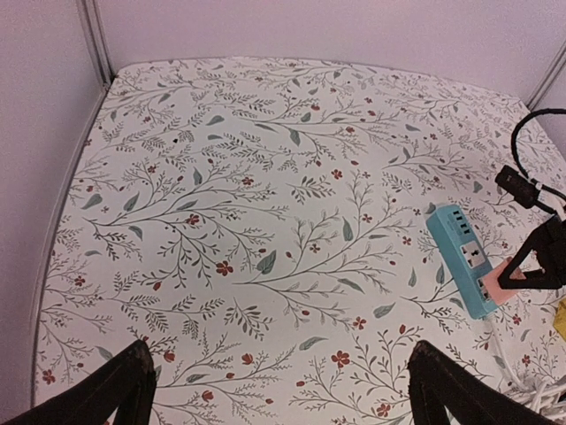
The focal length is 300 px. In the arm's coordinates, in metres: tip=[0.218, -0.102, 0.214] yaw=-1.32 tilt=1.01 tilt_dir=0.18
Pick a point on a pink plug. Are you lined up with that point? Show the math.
Pink plug: at (500, 296)
Where the gripper would land if it went straight down: (258, 374)
Error right in the image ≈ 0.276 m
Error up in the image ≈ 0.059 m
Image right, in the arm's axes = (cos(yaw), sin(yaw)) = (cos(-1.32), sin(-1.32)) = (0.248, -0.969)
Image up, in the arm's axes = (-sin(yaw), cos(yaw)) = (0.969, 0.248)
Move = error right · image right + error up · image up = 0.276 · (0.248, -0.969) + 0.059 · (0.969, 0.248) = (0.126, -0.253) m
Target = tip + move = (0.218, -0.102) + (0.126, -0.253) = (0.344, -0.355) m
Length of the move = √(0.126² + (-0.253)²) = 0.283 m
Lined up (within 0.02 m)? 0.283 ≥ 0.02, so no
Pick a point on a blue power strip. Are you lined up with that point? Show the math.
Blue power strip: at (448, 226)
Where the gripper would land if it went straight down: (258, 374)
Error right in the image ≈ 0.245 m
Error up in the image ≈ 0.168 m
Image right, in the arm's axes = (cos(yaw), sin(yaw)) = (cos(-1.32), sin(-1.32)) = (0.248, -0.969)
Image up, in the arm's axes = (-sin(yaw), cos(yaw)) = (0.969, 0.248)
Move = error right · image right + error up · image up = 0.245 · (0.248, -0.969) + 0.168 · (0.969, 0.248) = (0.224, -0.196) m
Target = tip + move = (0.218, -0.102) + (0.224, -0.196) = (0.442, -0.298) m
Length of the move = √(0.224² + (-0.196)²) = 0.298 m
Lined up (within 0.02 m)? 0.298 ≥ 0.02, so no
